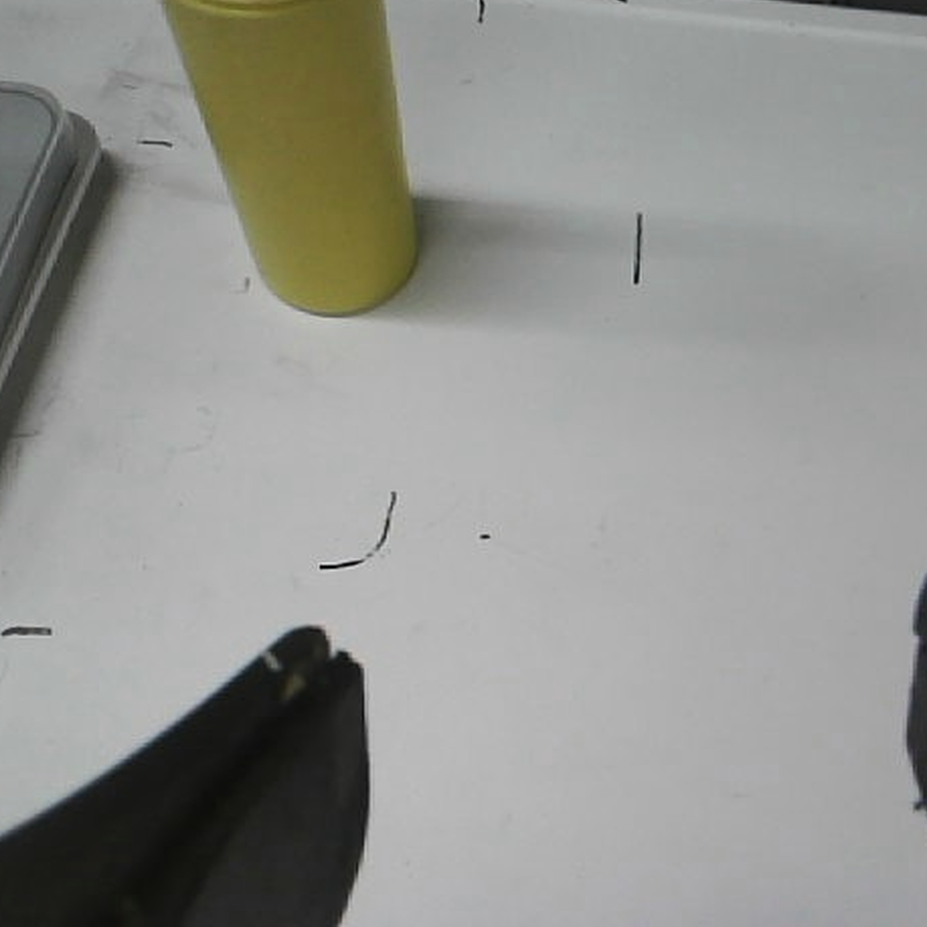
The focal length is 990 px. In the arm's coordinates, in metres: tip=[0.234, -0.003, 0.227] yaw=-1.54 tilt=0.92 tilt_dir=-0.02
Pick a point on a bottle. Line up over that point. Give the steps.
Bottle: at (282, 35)
Spot straight below the gripper: (592, 906)
Gap right in the picture ≈ -0.088 m
Gap up in the picture ≈ 0.201 m
Picture right, in the arm's axes = (cos(yaw), sin(yaw)) = (cos(-1.54), sin(-1.54)) = (0.031, -1.000)
Picture up, in the arm's axes = (-sin(yaw), cos(yaw)) = (1.000, 0.031)
Move = gap right * picture right + gap up * picture up = -0.088 * (0.031, -1.000) + 0.201 * (1.000, 0.031) = (0.198, 0.094) m
New position = tip + move = (0.234, -0.003) + (0.198, 0.094) = (0.432, 0.091) m
Length of the move = sqrt(0.198^2 + 0.094^2) = 0.219 m
Lined up before moving (within 0.02 m)? 0.219 >= 0.02, so no
